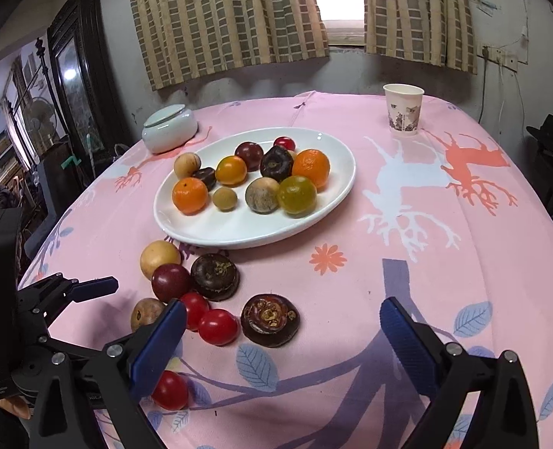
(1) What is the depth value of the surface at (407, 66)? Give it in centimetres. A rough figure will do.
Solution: 71 cm.
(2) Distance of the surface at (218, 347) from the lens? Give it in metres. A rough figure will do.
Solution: 0.17 m.
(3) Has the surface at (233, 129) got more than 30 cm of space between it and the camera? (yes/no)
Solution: Yes.
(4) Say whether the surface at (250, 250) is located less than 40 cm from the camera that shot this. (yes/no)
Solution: Yes.
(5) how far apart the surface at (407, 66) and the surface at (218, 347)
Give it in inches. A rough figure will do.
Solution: 44 in.
